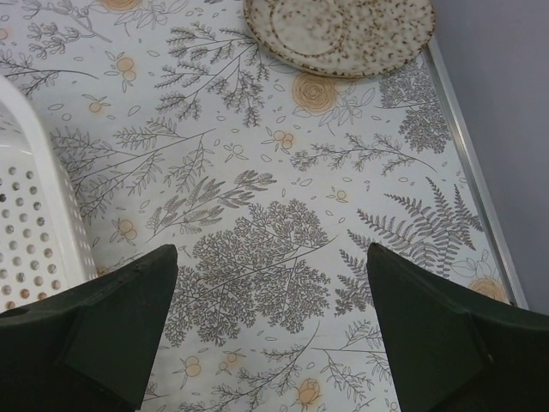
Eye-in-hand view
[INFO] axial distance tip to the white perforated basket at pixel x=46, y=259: 0.046 m
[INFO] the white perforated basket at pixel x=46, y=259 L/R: left
